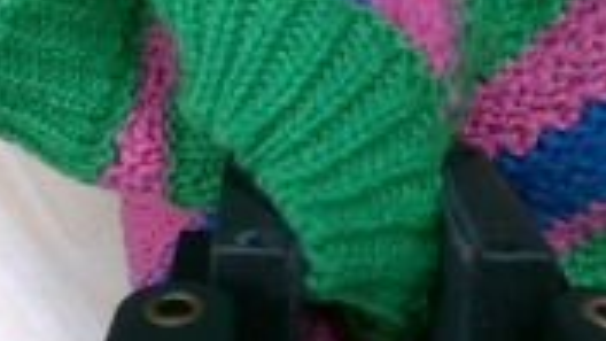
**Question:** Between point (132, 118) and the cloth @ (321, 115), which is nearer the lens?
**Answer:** The cloth @ (321, 115).

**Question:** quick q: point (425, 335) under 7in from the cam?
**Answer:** Yes.

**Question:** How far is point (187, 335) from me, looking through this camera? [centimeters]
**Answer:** 6.5cm.

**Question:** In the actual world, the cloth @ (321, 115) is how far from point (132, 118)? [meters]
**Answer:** 0.034m.

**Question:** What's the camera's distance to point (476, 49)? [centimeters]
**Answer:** 9.3cm.

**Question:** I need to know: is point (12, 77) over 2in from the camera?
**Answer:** Yes.

